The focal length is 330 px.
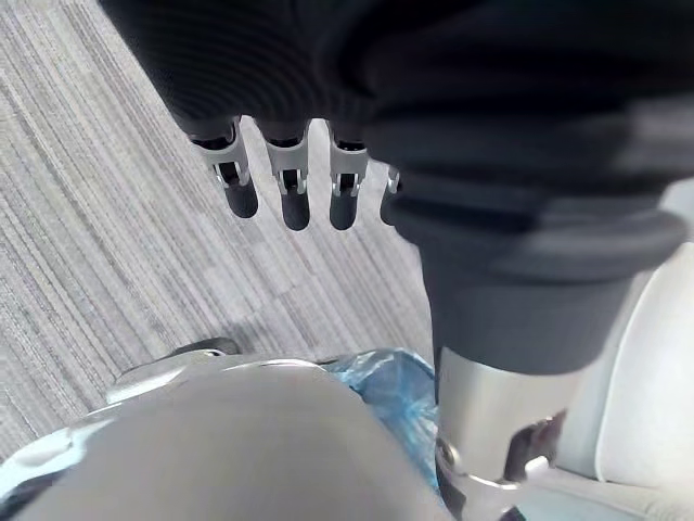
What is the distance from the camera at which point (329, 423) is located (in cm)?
19.3

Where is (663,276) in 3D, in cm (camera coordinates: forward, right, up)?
(63.5, 59.9, -0.8)

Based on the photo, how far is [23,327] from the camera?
0.45 meters

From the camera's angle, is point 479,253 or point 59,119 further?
point 59,119

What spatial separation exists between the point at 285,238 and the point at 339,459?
51.0 cm

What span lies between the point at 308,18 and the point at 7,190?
25.42 inches

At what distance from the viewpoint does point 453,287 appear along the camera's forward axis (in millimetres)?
73

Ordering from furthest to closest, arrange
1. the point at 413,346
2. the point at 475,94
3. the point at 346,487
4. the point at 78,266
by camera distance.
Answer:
1. the point at 413,346
2. the point at 78,266
3. the point at 346,487
4. the point at 475,94

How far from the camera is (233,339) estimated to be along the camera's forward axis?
563 mm

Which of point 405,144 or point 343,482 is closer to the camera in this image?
point 405,144

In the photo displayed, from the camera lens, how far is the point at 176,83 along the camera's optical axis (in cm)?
7.1

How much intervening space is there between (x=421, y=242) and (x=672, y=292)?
77.2 cm

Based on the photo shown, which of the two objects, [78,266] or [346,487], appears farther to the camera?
[78,266]

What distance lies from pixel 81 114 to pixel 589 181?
0.70 metres

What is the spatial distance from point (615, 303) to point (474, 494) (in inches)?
2.93

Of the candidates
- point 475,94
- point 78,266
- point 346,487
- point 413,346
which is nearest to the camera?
point 475,94

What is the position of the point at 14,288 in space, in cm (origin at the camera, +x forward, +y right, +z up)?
(45.1, -47.3, -2.2)

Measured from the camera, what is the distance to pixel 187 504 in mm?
134

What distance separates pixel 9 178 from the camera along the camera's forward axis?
1.523 feet

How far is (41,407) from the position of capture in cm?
44.4

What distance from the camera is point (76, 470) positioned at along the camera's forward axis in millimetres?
162

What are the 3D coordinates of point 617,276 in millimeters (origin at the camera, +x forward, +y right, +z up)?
(65, 52, -1)

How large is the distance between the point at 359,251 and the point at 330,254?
6.9 cm
